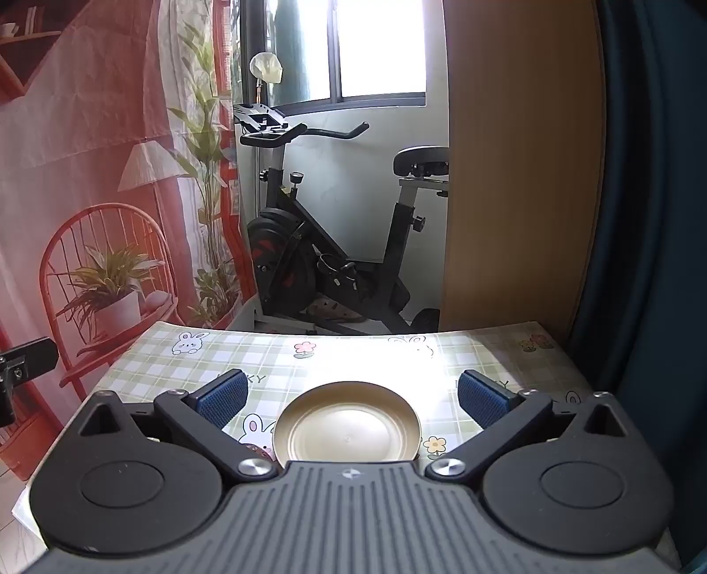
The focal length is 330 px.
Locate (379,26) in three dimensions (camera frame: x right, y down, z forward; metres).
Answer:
(0.131, -1.207, 1.143)

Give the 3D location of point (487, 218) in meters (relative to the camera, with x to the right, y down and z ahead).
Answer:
(0.271, -0.145, 0.607)

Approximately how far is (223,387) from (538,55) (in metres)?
0.667

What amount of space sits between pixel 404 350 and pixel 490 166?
1.267 feet

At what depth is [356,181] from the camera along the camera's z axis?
1.394m

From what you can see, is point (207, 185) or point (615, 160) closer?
point (615, 160)

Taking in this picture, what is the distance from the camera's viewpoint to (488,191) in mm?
580

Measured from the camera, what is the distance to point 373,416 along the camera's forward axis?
0.443m

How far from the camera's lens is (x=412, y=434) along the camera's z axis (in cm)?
39.3

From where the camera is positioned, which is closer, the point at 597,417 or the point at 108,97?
the point at 597,417

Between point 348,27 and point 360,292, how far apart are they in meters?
1.260

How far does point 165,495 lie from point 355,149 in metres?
1.433

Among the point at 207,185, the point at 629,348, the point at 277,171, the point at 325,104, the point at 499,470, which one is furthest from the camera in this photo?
the point at 325,104

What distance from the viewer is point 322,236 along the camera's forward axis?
124.4 cm

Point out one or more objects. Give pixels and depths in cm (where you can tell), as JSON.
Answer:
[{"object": "printed red backdrop", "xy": [102, 177], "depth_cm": 60.2}, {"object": "dark blue curtain", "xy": [653, 199]}, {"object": "exercise bike", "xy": [336, 247], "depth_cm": 122.3}, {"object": "table", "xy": [354, 349], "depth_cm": 60.0}, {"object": "wooden panel", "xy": [521, 177], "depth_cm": 53.3}, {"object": "round gold plate", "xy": [347, 426], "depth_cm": 43.0}]

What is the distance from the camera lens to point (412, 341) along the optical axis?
609mm

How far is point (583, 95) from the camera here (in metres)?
0.395

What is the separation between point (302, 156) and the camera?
4.793 feet
